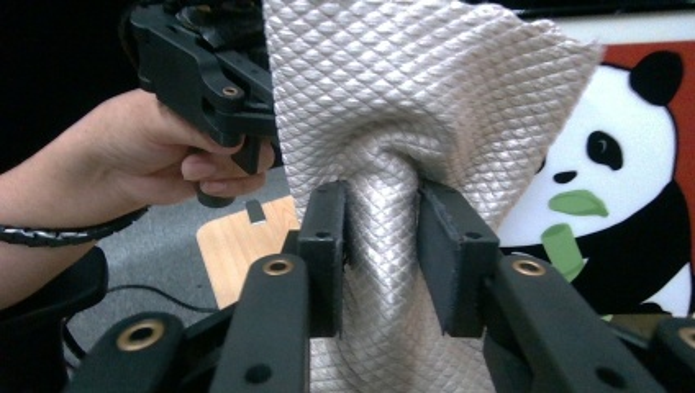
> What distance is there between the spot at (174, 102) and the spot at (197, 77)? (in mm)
about 23 mm
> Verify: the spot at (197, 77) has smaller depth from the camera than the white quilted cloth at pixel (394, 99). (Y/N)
N
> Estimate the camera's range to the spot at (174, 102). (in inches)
about 6.0 in
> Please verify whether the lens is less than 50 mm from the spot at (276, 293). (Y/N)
N
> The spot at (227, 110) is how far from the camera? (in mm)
about 129 mm
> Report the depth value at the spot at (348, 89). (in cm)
about 8.4 cm
